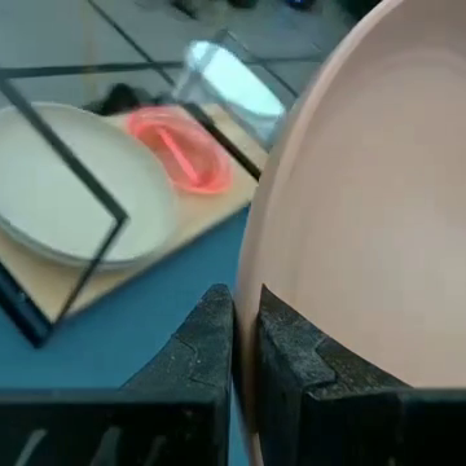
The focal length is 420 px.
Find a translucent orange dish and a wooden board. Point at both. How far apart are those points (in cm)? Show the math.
Translucent orange dish: pixel (192, 155), depth ≈ 57.9 cm
Wooden board: pixel (45, 278), depth ≈ 34.9 cm
Offset in the image plane ≈ 18.8 cm
Depth offset = 57.9 - 34.9 = 23.0 cm
Straight-line distance = √(offset in the image plane² + depth offset²) = √(18.8² + 23.0²) = 29.7 cm
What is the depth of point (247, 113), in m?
1.555
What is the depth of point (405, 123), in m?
0.146
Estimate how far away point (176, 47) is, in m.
3.187
